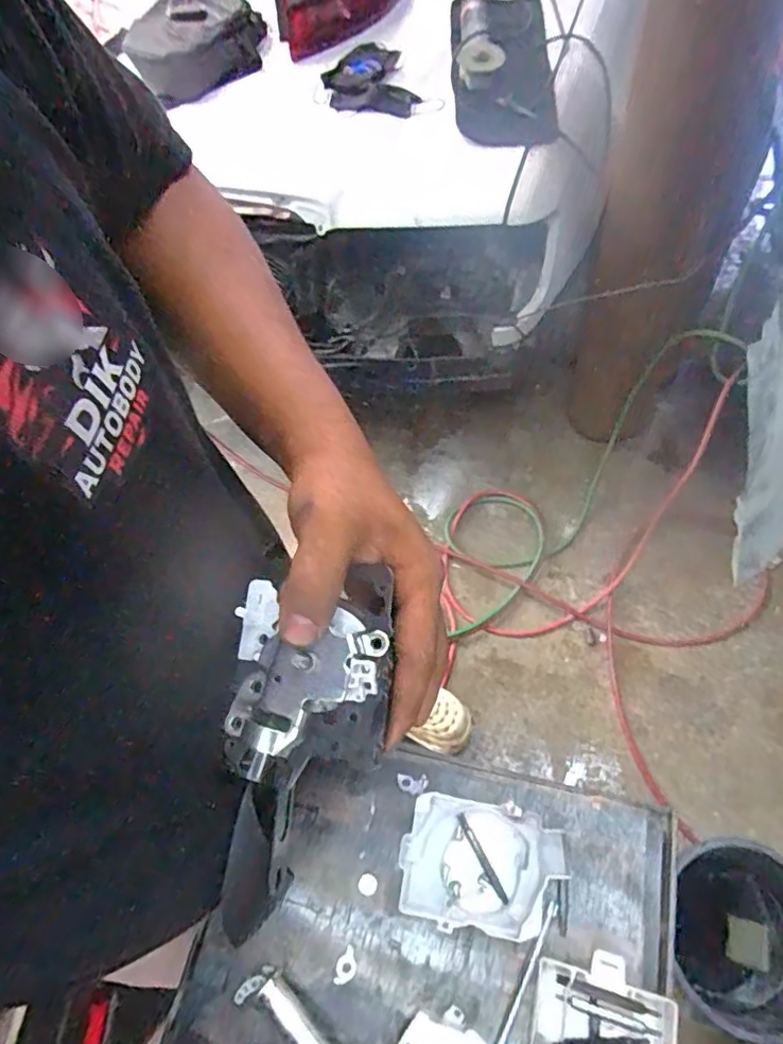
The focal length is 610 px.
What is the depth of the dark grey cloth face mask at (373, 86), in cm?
113.2
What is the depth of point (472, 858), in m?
0.42
